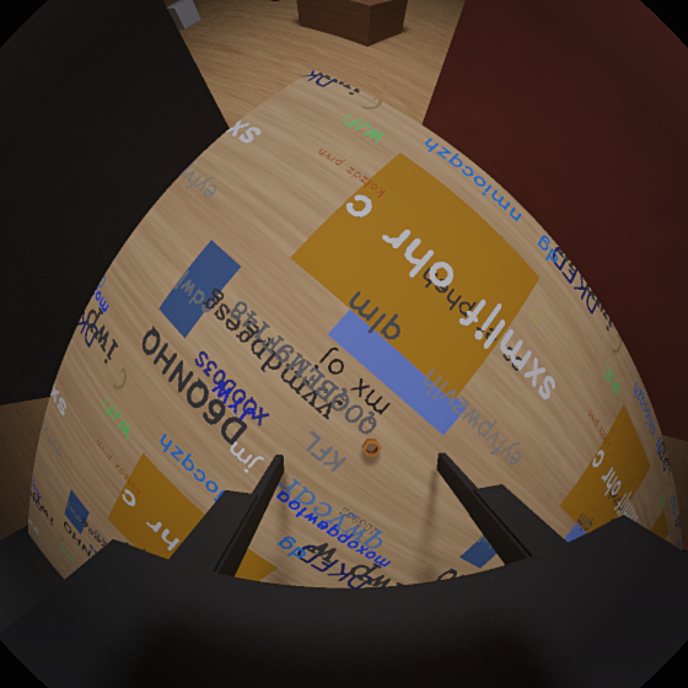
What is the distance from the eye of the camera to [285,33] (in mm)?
810

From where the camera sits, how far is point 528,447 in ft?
0.528

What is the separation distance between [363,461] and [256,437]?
6.7 cm

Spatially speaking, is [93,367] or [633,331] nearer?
[93,367]

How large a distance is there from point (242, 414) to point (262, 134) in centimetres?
19.8

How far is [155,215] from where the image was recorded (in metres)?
0.162

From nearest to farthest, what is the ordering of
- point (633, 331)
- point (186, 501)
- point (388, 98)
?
point (186, 501), point (633, 331), point (388, 98)

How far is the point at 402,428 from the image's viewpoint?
0.161m

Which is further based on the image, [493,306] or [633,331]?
[633,331]

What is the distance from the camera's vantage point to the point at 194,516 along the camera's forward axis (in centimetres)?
16.0

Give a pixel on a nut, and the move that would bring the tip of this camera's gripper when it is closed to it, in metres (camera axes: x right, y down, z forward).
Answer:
(371, 452), offset (0.006, -0.005, 0.005)

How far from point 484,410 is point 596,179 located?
18.19 inches

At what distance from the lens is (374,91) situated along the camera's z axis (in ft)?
2.644

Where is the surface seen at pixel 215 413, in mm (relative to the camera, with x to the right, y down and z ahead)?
(-81, 44, 161)

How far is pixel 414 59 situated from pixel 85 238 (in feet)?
4.832

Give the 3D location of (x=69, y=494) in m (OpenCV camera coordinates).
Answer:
(-0.282, 0.155, 0.160)

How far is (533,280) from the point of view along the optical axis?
0.531 ft

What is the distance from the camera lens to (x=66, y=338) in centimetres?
39.9
